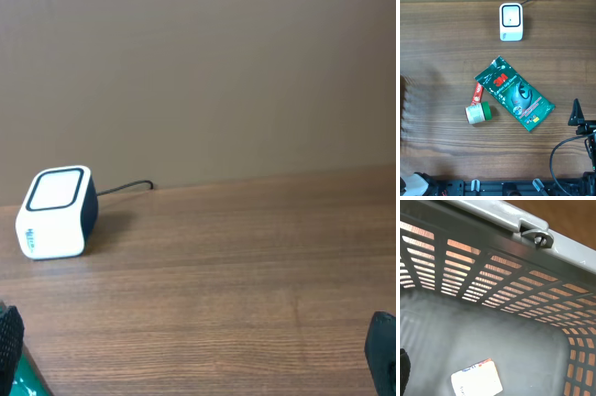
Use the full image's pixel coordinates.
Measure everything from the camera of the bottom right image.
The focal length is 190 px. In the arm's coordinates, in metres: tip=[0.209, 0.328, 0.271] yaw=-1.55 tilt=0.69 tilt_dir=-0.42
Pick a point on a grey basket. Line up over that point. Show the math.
Grey basket: at (494, 264)
Going straight down, the gripper lands at: (457, 332)
Error right in the image ≈ 0.010 m
Error up in the image ≈ 0.069 m
Image right, in the arm's axes = (cos(yaw), sin(yaw)) = (cos(-1.55), sin(-1.55)) = (0.021, -1.000)
Image up, in the arm's axes = (-sin(yaw), cos(yaw)) = (1.000, 0.021)
Move = error right * image right + error up * image up = 0.010 * (0.021, -1.000) + 0.069 * (1.000, 0.021) = (0.069, -0.009) m
Goal = tip + move = (0.209, 0.328) + (0.069, -0.009) = (0.278, 0.319) m
Distance to move = sqrt(0.069^2 + (-0.009)^2) = 0.070 m
Lined up to begin with (within 0.02 m)? 0.070 >= 0.02, so no
